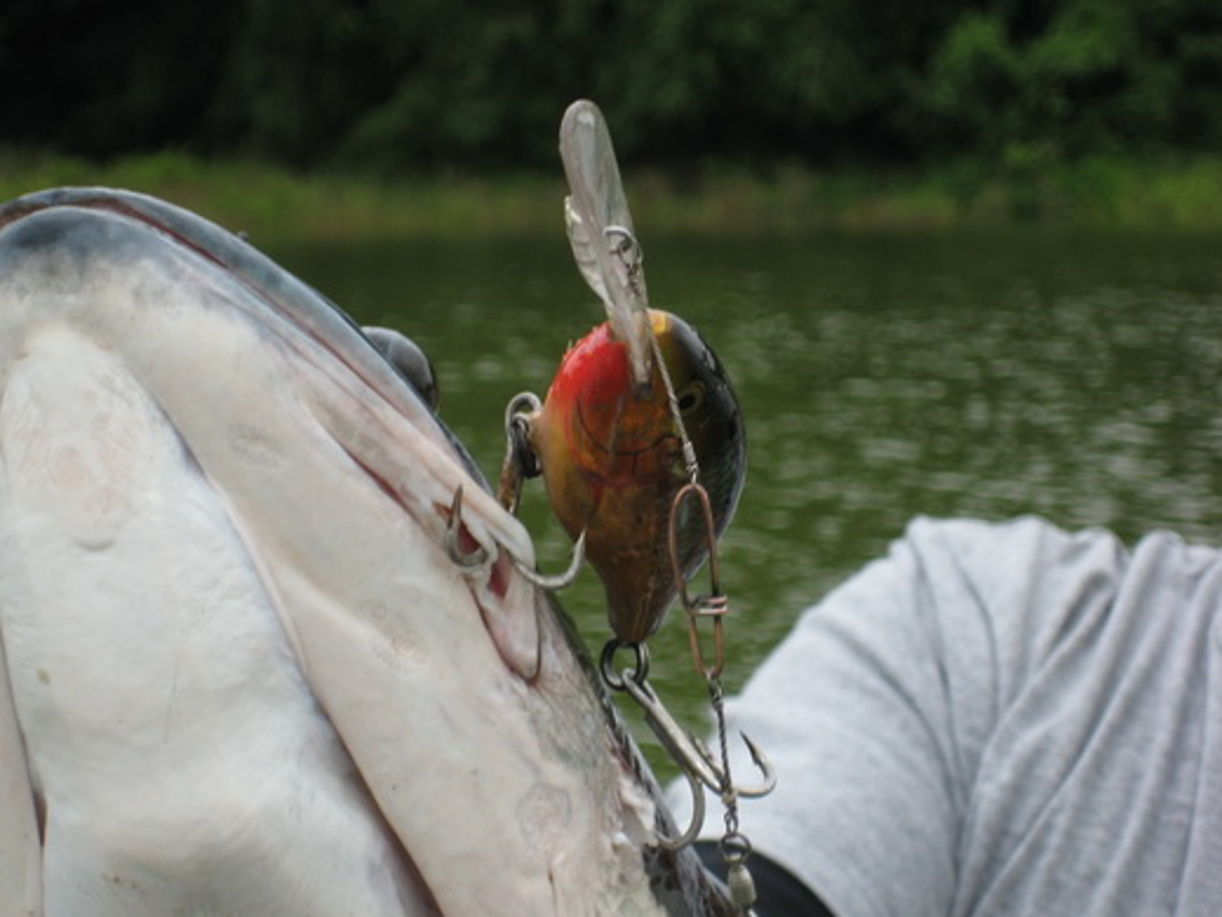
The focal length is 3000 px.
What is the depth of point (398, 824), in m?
0.527
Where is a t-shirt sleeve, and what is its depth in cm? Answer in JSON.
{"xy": [898, 727], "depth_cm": 91.1}
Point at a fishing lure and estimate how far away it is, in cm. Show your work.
Location: (630, 412)
Opposite edges: (588, 102), (659, 624)
Size in the image = √((659 − 588)² + (624 − 102)²) = 527 px
Physical size ≈ 9.5 cm
Distance = focal length × physical size ÷ size in the image = 3000 × 9.5 ÷ 527 = 54.1 cm
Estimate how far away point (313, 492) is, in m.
0.519
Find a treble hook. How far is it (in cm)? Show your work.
Location: (682, 744)
Opposite edges: (605, 647), (732, 802)
Size in the image = √((732 − 605)² + (802 − 647)²) = 200 px
Physical size ≈ 3.7 cm
Distance = focal length × physical size ÷ size in the image = 3000 × 3.7 ÷ 200 = 55.5 cm
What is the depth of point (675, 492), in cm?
54.1
